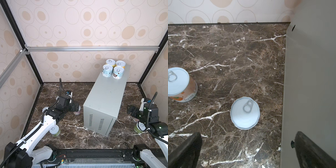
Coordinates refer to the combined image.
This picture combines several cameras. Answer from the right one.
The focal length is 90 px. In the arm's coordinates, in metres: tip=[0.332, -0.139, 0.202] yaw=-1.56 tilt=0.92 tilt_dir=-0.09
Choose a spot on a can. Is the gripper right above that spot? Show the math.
Can: pixel (244, 113)
Going straight down, the gripper lands at: (237, 134)
Gap right in the picture ≈ 0.012 m
Gap up in the picture ≈ 0.045 m
Picture right, in the arm's axes = (cos(yaw), sin(yaw)) = (cos(-1.56), sin(-1.56)) = (0.011, -1.000)
Picture up, in the arm's axes = (-sin(yaw), cos(yaw)) = (1.000, 0.011)
Move = gap right × picture right + gap up × picture up = 0.012 × (0.011, -1.000) + 0.045 × (1.000, 0.011) = (0.045, -0.012) m
Goal = tip + move = (0.332, -0.139) + (0.045, -0.012) = (0.377, -0.151) m
Distance to move = √(0.045² + (-0.012)²) = 0.047 m
Lined up (within 0.02 m)? 0.047 ≥ 0.02, so no
